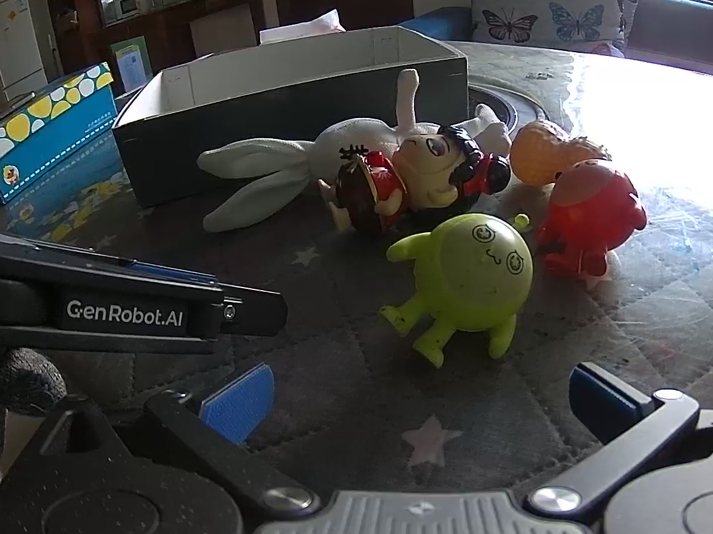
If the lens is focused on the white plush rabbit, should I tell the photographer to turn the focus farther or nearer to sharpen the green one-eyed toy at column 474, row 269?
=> nearer
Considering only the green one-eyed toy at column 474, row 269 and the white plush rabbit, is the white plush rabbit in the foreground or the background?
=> the background
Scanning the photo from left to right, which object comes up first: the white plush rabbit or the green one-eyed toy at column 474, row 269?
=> the white plush rabbit
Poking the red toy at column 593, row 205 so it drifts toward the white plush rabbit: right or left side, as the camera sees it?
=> right
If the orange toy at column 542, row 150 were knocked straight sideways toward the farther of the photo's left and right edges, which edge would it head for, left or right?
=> left
